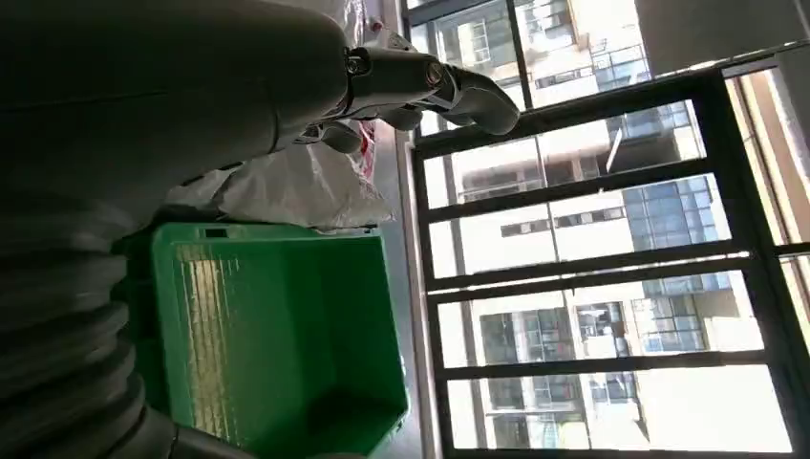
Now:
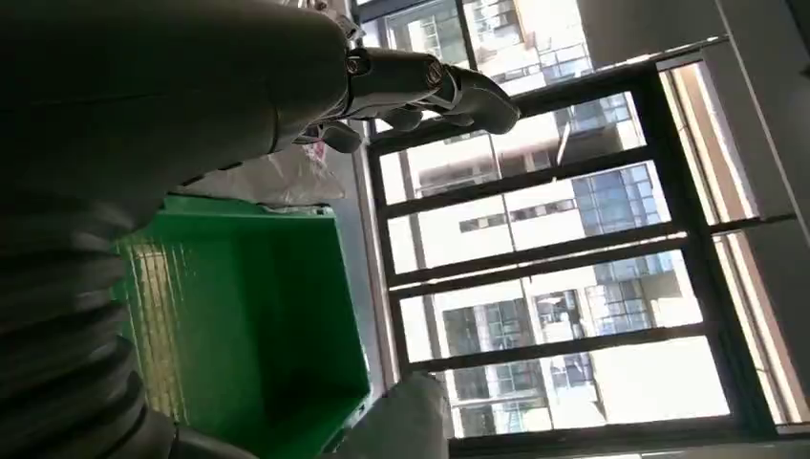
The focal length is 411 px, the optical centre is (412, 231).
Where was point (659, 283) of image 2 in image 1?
[714, 300]
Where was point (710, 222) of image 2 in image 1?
[777, 242]
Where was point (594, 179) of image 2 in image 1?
[646, 188]
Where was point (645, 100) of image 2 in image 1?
[707, 108]
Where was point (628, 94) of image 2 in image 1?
[688, 101]
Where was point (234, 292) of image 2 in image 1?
[282, 305]
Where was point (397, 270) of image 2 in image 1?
[436, 274]
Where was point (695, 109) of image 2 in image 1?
[765, 118]
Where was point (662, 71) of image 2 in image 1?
[729, 78]
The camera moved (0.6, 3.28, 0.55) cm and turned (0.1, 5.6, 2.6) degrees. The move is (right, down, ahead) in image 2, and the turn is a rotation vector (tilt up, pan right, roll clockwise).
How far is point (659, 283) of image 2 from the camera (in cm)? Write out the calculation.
In image 1: (714, 300)
Lens distortion: small
With the camera's turn undone = (714, 300) rotated by (-0.1, -5.6, -2.6) degrees = (659, 284)
Parallax in y = 284 - 283 = 1 px, too small to triangulate
Depth: about 291.2 cm
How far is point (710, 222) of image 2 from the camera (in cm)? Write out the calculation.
In image 1: (777, 242)
Lens distortion: small
With the camera's turn undone = (777, 242) rotated by (-0.1, -5.6, -2.6) degrees = (711, 227)
Parallax in y = 227 - 222 = 5 px, too small to triangulate
Depth: about 284.3 cm
